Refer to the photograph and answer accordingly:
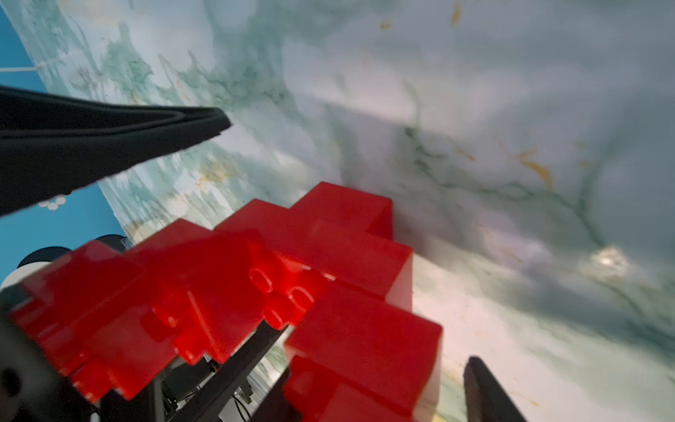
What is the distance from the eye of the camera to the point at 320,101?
11.3 cm

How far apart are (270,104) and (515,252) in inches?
4.08

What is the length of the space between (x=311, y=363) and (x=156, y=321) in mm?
55

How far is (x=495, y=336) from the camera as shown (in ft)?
0.350

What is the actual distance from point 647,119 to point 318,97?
90 mm

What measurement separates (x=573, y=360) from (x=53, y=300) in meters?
0.146

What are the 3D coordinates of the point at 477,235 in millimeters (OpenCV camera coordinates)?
(42, 7, 93)

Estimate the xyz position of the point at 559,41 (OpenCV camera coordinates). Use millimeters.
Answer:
(44, -31, 58)

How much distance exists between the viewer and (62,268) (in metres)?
0.107

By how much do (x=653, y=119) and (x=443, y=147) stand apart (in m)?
0.045

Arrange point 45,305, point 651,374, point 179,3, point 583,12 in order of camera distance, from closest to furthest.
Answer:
point 583,12, point 651,374, point 45,305, point 179,3

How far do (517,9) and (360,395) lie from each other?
7.9 centimetres

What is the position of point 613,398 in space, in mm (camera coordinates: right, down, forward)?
(78, 49, 86)

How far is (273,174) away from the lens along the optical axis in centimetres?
15.7

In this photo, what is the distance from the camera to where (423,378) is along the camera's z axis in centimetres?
6.6

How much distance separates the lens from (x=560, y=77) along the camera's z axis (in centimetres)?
6.1

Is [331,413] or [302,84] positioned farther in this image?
[302,84]

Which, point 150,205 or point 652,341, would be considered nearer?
point 652,341

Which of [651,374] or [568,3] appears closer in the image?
[568,3]

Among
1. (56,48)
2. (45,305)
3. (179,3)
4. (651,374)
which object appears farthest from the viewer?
(56,48)

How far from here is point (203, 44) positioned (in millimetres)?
149

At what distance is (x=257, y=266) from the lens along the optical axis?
105mm

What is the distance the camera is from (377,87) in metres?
0.094
